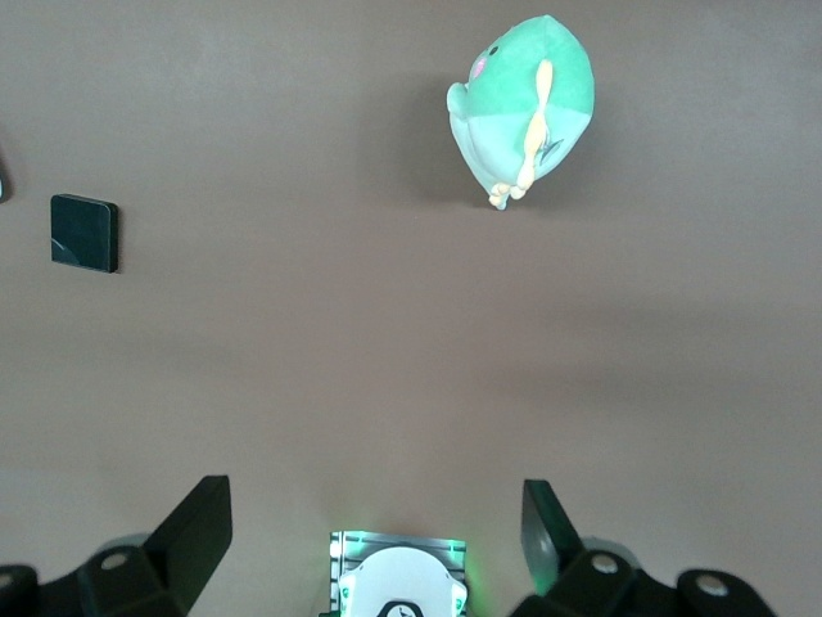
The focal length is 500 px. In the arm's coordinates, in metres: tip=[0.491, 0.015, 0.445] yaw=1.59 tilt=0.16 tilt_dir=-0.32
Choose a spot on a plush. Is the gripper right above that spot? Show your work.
Plush: at (520, 112)
Going straight down, the gripper lands at: (420, 262)
Gap right in the picture ≈ 0.083 m
Gap up in the picture ≈ 0.147 m
Picture right, in the arm's axes = (cos(yaw), sin(yaw)) = (cos(1.59), sin(1.59)) = (-0.019, 1.000)
Picture up, in the arm's axes = (-sin(yaw), cos(yaw)) = (-1.000, -0.019)
Move = gap right × picture right + gap up × picture up = 0.083 × (-0.019, 1.000) + 0.147 × (-1.000, -0.019) = (-0.149, 0.080) m
Target = tip + move = (0.491, 0.015) + (-0.149, 0.080) = (0.342, 0.095) m
Length of the move = √((-0.149)² + 0.080²) = 0.169 m
Lined up (within 0.02 m)? 0.169 ≥ 0.02, so no
